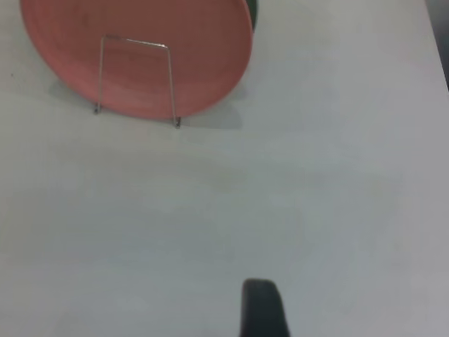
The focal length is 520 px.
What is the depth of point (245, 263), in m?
0.46
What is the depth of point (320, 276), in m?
0.46
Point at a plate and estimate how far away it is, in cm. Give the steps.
Location: (160, 21)
Endpoints: (38, 52), (250, 52)
Size in the image = 250 − 38 = 212 px
True size ≈ 20.5 cm
Distance = focal length × true size ÷ size in the image = 520 × 20.5 ÷ 212 = 50.3 cm
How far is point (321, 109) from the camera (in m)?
0.55
